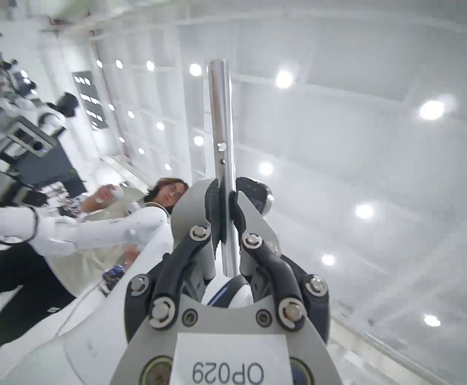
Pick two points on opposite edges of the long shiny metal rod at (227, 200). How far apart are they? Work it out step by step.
Physical span: about 16.6 cm
Edge pixels: (218, 59), (232, 277)
Apparent span = sqrt((232 - 218)^2 + (277 - 59)^2) = 218 px
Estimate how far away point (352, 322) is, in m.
3.800
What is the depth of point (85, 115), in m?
5.941
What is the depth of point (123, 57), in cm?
518.1
